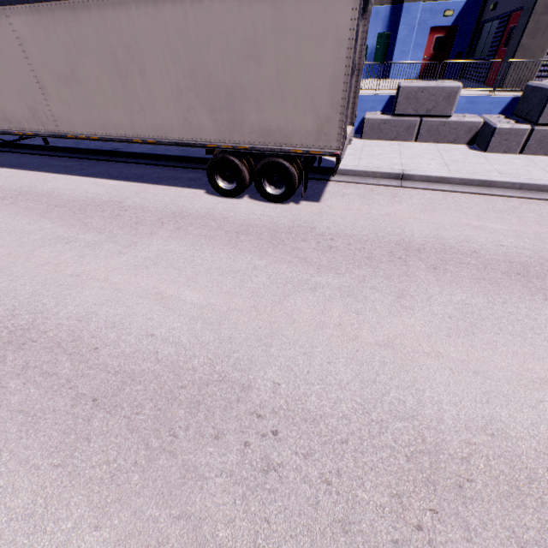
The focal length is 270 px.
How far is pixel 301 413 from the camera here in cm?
278

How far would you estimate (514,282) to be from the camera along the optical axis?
170 inches

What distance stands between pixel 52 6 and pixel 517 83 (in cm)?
1359

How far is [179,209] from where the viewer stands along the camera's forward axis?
21.9ft

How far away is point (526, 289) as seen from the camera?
4.19 metres

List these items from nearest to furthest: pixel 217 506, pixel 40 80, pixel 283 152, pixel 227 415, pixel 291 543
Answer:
pixel 291 543, pixel 217 506, pixel 227 415, pixel 283 152, pixel 40 80

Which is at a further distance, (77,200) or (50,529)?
(77,200)

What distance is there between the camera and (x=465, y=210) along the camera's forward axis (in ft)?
20.9

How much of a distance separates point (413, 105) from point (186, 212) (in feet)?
29.4

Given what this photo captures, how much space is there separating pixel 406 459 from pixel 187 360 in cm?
246

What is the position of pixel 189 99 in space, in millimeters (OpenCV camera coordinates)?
(-1829, -3778, 5941)

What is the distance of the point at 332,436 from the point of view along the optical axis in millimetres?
2615

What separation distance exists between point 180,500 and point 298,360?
5.57 ft

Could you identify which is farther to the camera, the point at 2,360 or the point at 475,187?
the point at 475,187

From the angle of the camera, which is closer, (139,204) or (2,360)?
(2,360)

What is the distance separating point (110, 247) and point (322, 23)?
5.48 meters

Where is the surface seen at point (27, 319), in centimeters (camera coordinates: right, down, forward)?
(-348, 65, 388)

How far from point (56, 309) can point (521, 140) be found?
12.8m

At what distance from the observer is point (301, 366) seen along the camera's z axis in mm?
3217

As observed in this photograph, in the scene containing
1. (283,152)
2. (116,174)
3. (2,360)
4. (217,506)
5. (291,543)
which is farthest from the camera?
(116,174)

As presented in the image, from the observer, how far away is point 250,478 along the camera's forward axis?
93.0 inches

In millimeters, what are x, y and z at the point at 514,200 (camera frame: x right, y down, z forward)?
(5900, -1798, 6730)

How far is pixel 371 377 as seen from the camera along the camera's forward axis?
10.1ft
